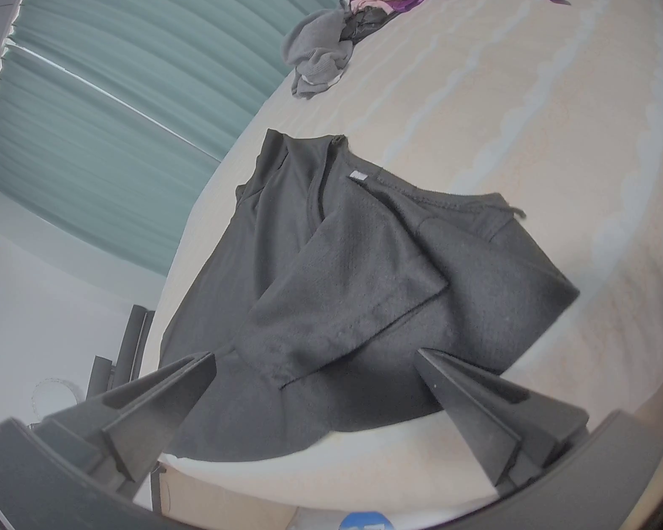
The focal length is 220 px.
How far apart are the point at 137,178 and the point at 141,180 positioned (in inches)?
1.57

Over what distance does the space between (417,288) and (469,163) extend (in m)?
0.081

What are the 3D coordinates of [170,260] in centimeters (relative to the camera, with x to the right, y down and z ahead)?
(-181.1, -2.7, 209.1)

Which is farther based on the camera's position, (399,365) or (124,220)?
(124,220)

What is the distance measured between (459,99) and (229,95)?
1.625 metres

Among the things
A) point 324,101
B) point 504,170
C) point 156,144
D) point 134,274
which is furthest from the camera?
point 134,274

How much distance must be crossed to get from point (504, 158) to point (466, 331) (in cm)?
9.3

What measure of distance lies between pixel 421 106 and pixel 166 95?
176.1 centimetres

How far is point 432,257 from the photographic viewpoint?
4.05 inches

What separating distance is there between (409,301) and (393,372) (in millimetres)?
35

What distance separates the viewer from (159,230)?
69.83 inches

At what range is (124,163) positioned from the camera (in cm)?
119.0

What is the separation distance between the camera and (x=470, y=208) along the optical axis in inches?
3.88

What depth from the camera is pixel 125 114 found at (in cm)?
93.5

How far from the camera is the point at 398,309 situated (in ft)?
0.336

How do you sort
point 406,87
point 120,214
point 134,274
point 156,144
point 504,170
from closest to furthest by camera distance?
point 504,170 → point 406,87 → point 156,144 → point 120,214 → point 134,274

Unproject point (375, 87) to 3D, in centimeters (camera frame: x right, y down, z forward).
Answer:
(5.8, -21.1, 21.3)

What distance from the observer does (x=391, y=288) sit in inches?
4.14

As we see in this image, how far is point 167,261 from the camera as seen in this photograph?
2097mm

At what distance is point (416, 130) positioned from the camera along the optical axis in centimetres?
14.7

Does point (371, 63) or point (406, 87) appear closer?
point (406, 87)

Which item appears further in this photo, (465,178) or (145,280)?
(145,280)

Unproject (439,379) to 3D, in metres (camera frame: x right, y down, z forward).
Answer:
(0.040, 0.042, 0.073)
